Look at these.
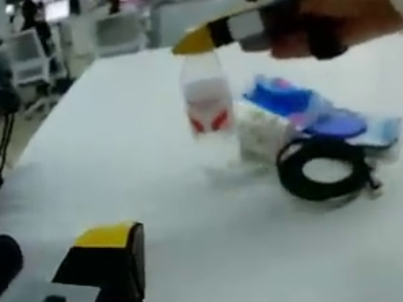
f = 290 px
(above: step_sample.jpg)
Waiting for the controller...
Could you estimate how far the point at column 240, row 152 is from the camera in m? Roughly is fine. 0.37m
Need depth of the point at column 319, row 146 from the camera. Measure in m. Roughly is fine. 0.36m
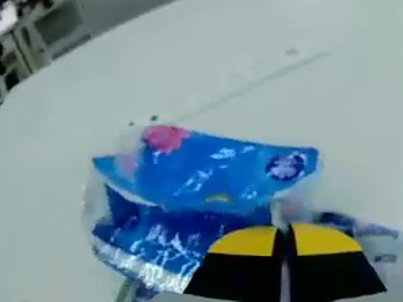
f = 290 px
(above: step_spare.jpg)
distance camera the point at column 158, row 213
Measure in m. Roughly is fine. 0.16m
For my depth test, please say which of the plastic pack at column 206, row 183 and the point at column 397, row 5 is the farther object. The point at column 397, row 5
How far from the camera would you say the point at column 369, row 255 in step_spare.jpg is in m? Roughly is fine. 0.15m
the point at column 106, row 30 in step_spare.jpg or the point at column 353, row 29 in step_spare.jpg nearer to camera The point at column 353, row 29 in step_spare.jpg
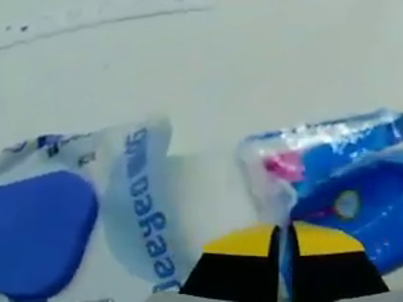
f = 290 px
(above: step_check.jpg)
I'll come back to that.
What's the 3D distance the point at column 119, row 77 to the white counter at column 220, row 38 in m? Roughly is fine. 0.10m
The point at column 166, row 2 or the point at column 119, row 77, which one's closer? The point at column 119, row 77
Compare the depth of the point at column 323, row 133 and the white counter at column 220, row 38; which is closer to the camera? The point at column 323, row 133
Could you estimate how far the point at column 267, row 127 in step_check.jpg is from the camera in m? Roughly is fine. 0.20m
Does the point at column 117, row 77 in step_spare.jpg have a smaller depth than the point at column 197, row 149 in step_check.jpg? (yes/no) No
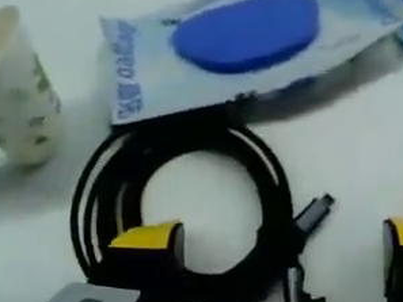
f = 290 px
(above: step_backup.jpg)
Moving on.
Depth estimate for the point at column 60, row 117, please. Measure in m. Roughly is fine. 0.17m
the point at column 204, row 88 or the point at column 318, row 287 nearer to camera The point at column 318, row 287
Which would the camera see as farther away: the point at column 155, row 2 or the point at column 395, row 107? The point at column 155, row 2
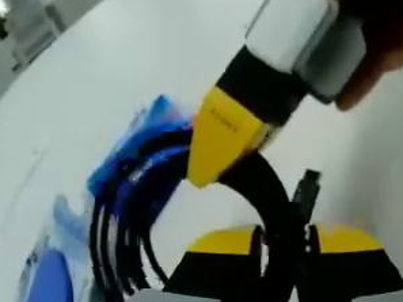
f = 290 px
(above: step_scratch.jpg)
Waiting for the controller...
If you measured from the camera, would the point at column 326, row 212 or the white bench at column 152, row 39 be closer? The point at column 326, row 212
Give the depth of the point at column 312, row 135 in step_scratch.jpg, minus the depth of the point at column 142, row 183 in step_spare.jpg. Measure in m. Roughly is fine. 0.06m
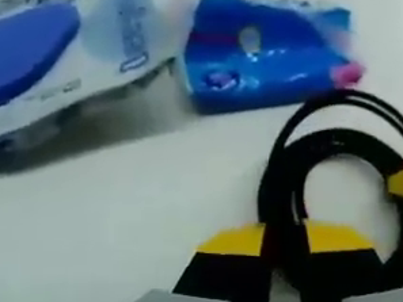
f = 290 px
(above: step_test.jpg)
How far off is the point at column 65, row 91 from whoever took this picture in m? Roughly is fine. 0.13m
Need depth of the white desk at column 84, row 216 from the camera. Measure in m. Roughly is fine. 0.13m
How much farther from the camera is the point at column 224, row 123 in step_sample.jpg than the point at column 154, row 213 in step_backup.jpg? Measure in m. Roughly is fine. 0.16m
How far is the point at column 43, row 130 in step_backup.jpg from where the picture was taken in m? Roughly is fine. 0.16m
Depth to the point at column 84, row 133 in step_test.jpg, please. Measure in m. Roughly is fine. 0.15m
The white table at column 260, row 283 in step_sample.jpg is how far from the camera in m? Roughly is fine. 0.22m
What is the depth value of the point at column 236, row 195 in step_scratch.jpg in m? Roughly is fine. 0.24m
